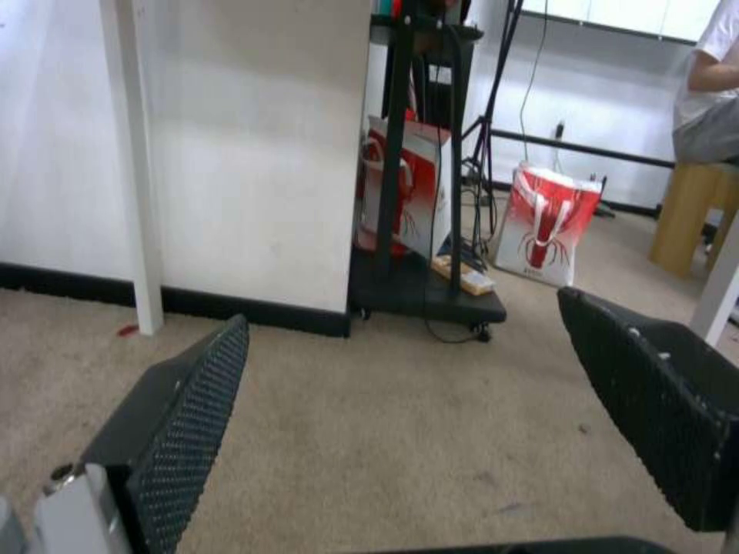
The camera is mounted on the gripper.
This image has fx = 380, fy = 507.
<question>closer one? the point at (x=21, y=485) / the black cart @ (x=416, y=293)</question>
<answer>point at (x=21, y=485)</answer>
